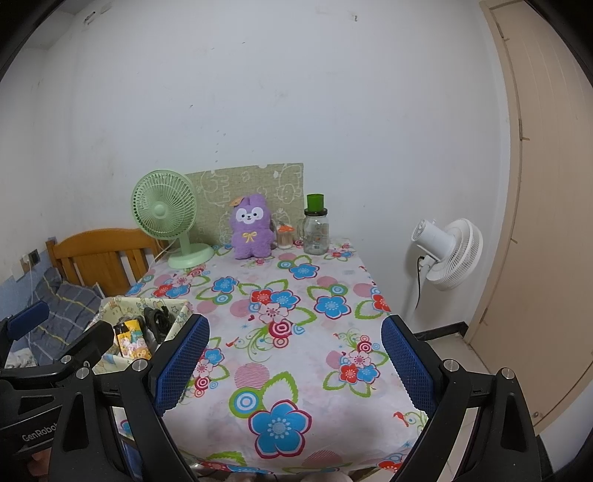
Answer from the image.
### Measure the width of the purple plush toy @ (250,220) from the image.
The breadth of the purple plush toy @ (250,220) is about 5.0in.

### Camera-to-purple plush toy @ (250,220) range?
Measured from the camera, the purple plush toy @ (250,220) is 28.2in away.

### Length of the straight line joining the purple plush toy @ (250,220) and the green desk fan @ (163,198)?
The segment joining the purple plush toy @ (250,220) and the green desk fan @ (163,198) has a length of 11.2in.

